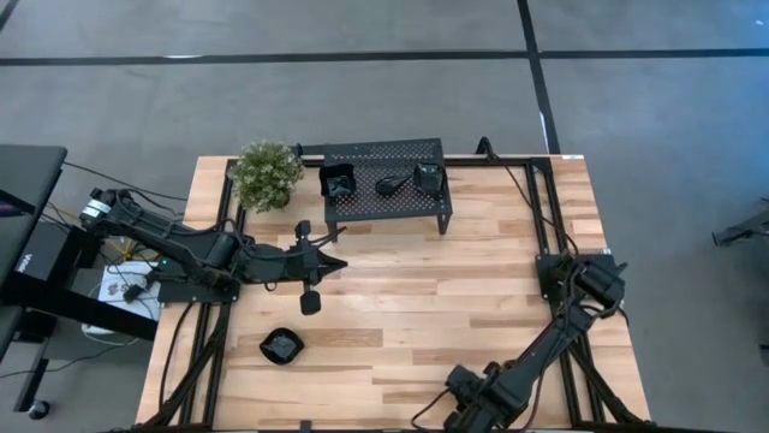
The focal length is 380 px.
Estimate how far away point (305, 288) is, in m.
0.748
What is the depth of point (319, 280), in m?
0.748
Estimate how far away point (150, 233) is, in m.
0.671
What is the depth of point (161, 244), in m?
0.814
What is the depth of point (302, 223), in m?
0.767
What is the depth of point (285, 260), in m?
0.727
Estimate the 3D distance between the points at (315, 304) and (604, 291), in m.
0.509
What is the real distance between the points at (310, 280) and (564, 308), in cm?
45.3
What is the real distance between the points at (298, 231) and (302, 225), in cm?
1.6
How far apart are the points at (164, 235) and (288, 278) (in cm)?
23.1
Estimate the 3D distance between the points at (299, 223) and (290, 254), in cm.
7.6
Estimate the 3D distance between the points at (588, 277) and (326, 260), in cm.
48.2
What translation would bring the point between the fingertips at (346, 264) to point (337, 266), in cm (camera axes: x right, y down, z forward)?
-1.8, 0.2, -2.1
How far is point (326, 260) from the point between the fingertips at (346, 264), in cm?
5.1
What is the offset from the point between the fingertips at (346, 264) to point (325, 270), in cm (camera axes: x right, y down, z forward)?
-3.9, 0.7, -4.2
